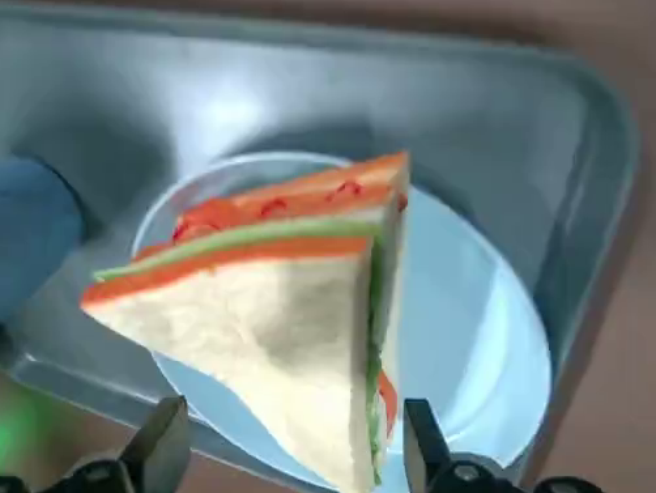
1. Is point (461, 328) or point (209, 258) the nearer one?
The nearer to the camera, of point (461, 328) and point (209, 258), is point (209, 258).
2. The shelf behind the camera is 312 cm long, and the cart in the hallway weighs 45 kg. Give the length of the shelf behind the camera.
312 cm
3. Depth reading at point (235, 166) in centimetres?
Judging by eye, point (235, 166) is 18.1 centimetres from the camera.
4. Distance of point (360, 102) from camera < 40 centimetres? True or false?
True
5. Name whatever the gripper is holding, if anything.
Nothing visibly held
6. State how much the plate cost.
The photo can't show what the plate cost.
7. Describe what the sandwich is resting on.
The sandwich is on a light blue plate.
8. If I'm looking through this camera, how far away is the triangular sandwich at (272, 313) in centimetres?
The picture puts the triangular sandwich at (272, 313) at a depth of 14.9 centimetres.
